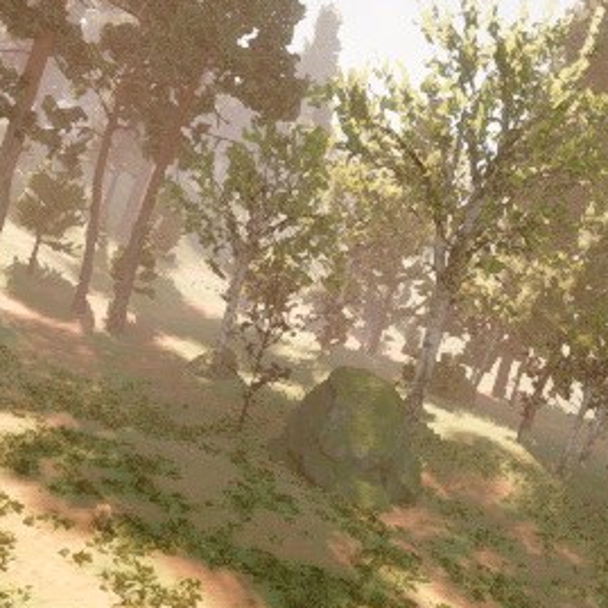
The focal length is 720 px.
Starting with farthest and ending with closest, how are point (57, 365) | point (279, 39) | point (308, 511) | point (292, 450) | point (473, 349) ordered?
point (473, 349) → point (279, 39) → point (57, 365) → point (292, 450) → point (308, 511)

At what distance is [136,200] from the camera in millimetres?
78815

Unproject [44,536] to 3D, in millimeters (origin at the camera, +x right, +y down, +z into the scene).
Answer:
(-6505, 6071, 18977)

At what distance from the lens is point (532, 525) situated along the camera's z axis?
107ft

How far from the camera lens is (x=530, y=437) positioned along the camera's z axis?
153ft

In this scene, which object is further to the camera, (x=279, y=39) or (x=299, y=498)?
(x=279, y=39)

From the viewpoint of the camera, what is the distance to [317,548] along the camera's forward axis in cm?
2359

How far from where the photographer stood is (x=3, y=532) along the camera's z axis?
18.6 m

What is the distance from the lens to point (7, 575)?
16.7m

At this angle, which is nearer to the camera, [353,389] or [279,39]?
[353,389]

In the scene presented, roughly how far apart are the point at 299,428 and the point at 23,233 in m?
36.6

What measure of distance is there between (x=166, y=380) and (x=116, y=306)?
762 centimetres

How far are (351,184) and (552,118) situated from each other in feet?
34.6

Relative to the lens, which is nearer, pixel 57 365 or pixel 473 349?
pixel 57 365

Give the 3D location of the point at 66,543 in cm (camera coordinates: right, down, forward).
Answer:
(-597, 627, 1896)

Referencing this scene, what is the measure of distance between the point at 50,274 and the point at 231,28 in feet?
70.2

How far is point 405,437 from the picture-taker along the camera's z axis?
34.1 metres

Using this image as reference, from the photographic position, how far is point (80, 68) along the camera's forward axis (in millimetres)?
46998

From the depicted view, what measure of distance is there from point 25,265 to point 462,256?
31.9 m

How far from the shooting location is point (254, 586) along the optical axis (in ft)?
64.1

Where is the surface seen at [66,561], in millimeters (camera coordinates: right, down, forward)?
(-5706, 6425, 18042)

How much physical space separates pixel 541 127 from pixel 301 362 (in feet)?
85.9

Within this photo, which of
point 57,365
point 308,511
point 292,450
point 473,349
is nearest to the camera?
point 308,511
